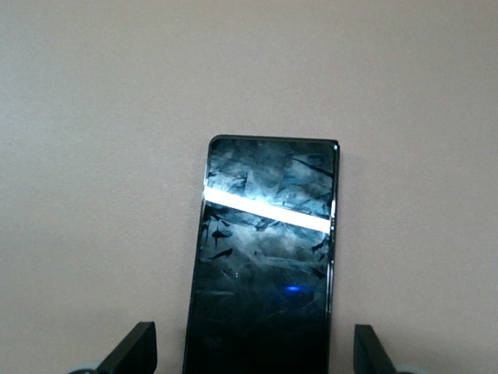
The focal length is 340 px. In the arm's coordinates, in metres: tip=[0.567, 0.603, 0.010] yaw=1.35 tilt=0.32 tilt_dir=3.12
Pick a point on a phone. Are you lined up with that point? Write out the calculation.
Phone: pixel (255, 357)
Going straight down, the gripper lands at: (258, 332)
Error right in the image: about -0.001 m
Error up in the image: about -0.012 m
Image right, in the arm's axes = (cos(yaw), sin(yaw)) = (cos(1.35), sin(1.35)) = (0.219, 0.976)
Image up, in the arm's axes = (-sin(yaw), cos(yaw)) = (-0.976, 0.219)
Move = error right * image right + error up * image up = -0.001 * (0.219, 0.976) + (-0.012) * (-0.976, 0.219) = (0.011, -0.004) m
Target = tip + move = (0.567, 0.603) + (0.011, -0.004) = (0.578, 0.599) m
Length of the move = sqrt(0.011^2 + (-0.004)^2) = 0.012 m
Lined up (within 0.02 m)? 0.012 < 0.02, so yes
